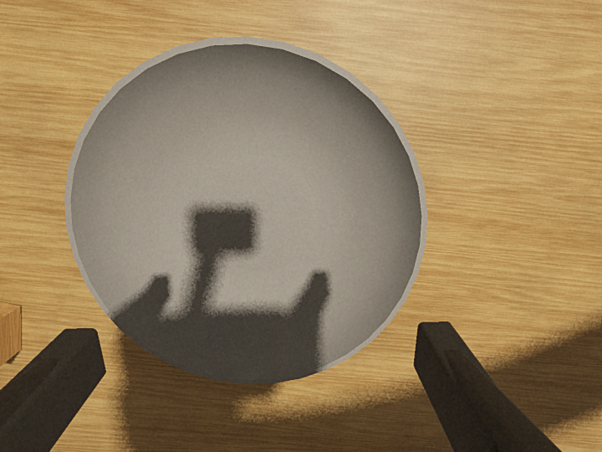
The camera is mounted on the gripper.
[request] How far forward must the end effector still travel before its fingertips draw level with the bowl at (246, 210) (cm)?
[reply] The bowl at (246, 210) is 13.0 centimetres ahead.
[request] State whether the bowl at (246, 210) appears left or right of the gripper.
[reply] My answer: left.
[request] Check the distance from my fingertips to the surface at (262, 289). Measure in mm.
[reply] Estimated at 138 millimetres.
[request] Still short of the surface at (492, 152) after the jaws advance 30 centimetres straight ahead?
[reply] no
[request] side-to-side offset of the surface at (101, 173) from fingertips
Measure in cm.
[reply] 9.2 centimetres to the left, more or less.
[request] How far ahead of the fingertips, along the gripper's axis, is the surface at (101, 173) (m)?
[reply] Approximately 0.105 metres.
